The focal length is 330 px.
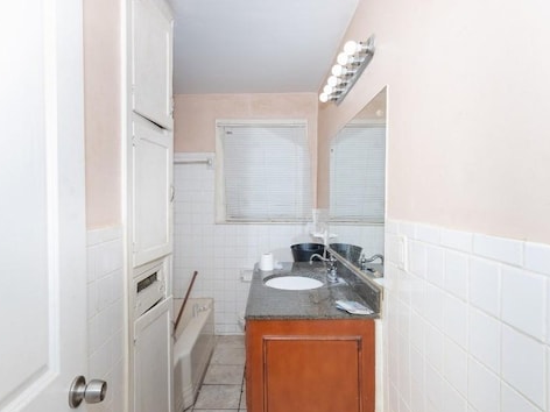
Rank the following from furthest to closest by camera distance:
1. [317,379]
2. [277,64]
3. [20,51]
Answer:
[277,64]
[317,379]
[20,51]

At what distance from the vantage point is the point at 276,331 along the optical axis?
1423mm

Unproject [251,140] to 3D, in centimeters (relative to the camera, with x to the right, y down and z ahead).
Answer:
(-23, -63, 321)

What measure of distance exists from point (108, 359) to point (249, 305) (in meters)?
0.64

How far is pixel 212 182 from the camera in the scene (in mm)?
3196

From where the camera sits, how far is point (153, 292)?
1494 mm

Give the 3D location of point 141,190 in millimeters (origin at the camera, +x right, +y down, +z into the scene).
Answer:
(-542, -63, 1359)

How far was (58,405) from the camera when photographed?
0.65 meters

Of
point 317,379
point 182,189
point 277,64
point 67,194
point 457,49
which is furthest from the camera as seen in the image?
point 182,189

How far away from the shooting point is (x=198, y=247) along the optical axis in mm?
3206

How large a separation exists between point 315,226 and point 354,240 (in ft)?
4.27

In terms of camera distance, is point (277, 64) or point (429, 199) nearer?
point (429, 199)

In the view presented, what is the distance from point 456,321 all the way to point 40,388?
0.92 m

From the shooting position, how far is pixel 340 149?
2.16 m

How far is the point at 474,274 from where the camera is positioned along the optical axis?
0.76 m

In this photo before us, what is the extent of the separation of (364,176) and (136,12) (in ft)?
4.03

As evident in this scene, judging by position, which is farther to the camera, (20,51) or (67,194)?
(67,194)

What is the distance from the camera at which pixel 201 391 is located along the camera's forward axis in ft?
7.48

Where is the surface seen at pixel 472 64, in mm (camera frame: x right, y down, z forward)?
(468, -335, 779)

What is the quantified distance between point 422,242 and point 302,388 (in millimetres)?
837

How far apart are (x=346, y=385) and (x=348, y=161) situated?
1.19 meters

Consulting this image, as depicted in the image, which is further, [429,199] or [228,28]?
[228,28]

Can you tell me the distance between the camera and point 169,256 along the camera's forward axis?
5.45 ft
